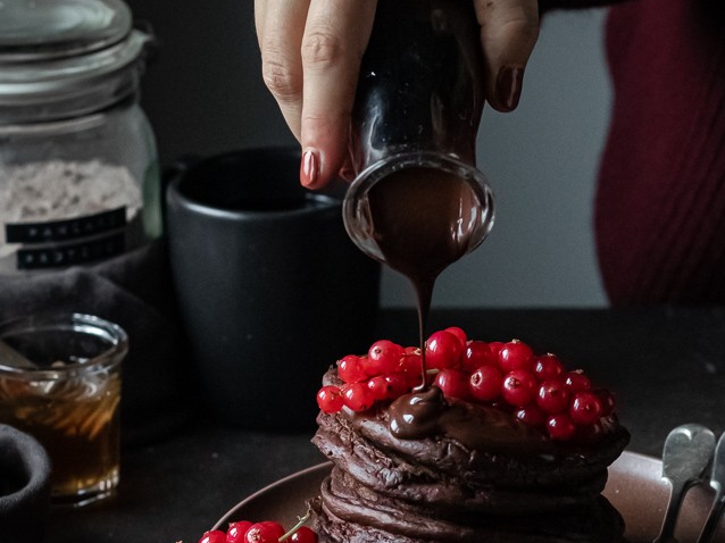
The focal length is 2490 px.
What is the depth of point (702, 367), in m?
1.090
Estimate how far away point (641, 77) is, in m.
1.182
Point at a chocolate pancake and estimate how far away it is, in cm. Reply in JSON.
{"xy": [469, 523], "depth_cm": 77.8}
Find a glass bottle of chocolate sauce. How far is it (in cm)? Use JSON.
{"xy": [417, 131], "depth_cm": 74.1}
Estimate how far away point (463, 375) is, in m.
0.797
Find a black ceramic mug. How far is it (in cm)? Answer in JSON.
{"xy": [266, 284], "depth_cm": 99.8}
